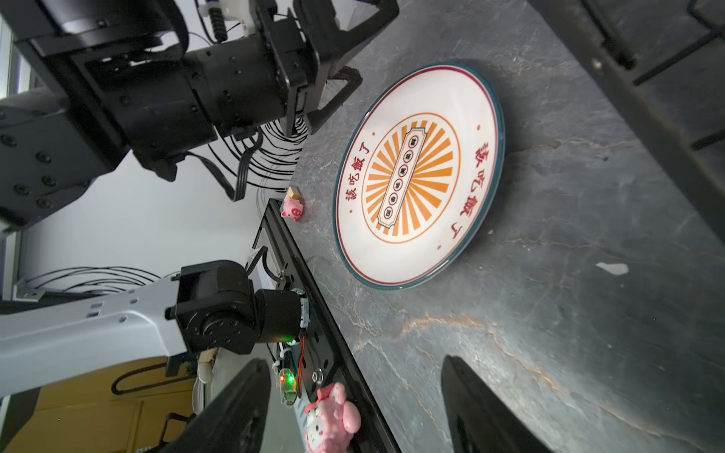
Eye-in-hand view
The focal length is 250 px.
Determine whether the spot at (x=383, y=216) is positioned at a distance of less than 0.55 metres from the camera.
Yep

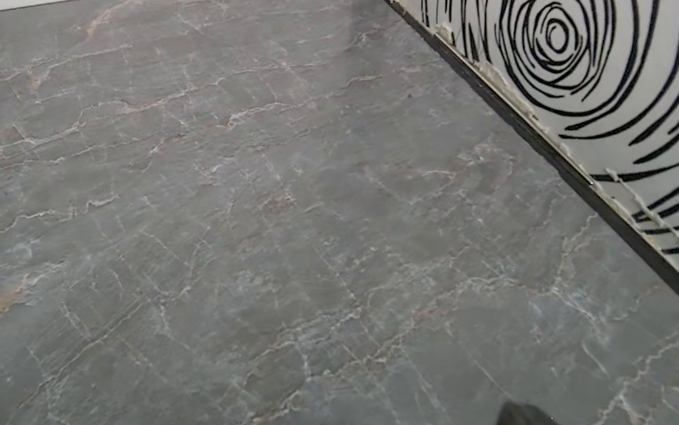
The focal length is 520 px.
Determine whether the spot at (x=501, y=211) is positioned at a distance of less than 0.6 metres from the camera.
Yep

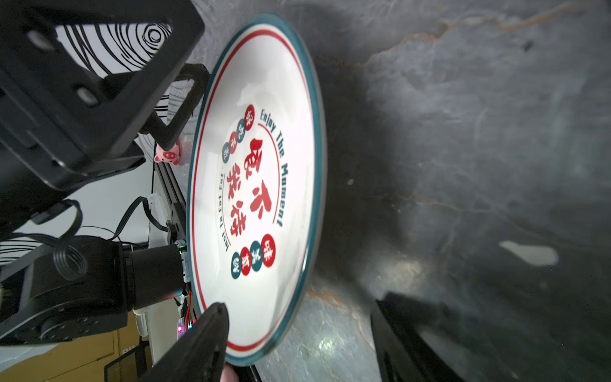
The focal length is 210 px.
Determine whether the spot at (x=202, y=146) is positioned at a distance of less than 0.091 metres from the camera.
Nope

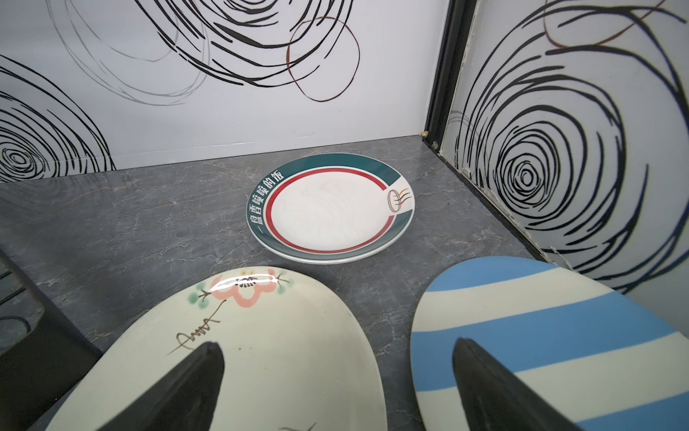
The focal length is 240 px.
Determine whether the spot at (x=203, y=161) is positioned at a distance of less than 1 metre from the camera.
Yep

